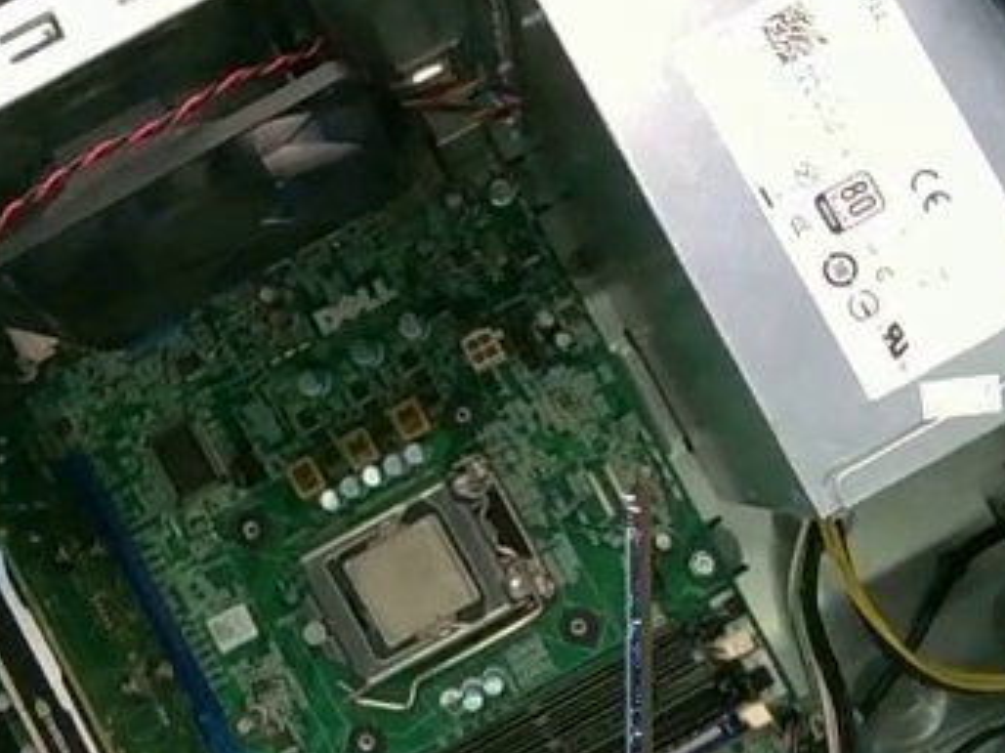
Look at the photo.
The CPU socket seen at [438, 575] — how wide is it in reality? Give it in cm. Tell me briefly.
About 6.7 centimeters.

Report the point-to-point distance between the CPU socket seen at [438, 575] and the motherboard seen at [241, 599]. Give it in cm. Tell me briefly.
Estimated: 6.2 centimeters.

